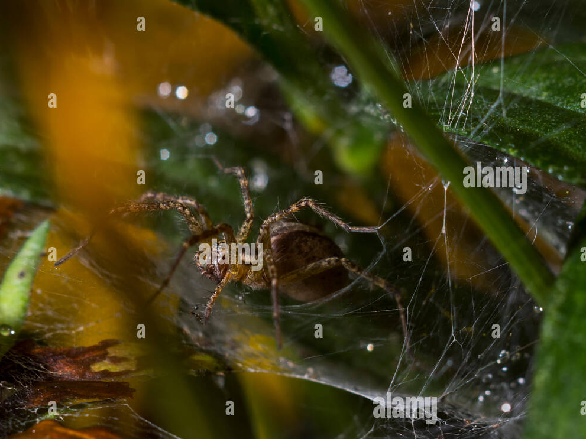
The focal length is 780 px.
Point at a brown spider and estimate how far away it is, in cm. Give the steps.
Position in the image: (279, 242)
Edge pixels: (113, 211), (399, 294)
Size in pixels = sqrt((399 - 113)**2 + (294 - 211)**2) = 298 px
True size ~ 2.7 cm
Depth = focal length * true size / size in pixels = 780 * 2.7 / 298 = 7.1 cm
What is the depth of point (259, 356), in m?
0.067
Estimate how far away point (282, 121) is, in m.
0.087
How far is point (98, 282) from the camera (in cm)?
6.5
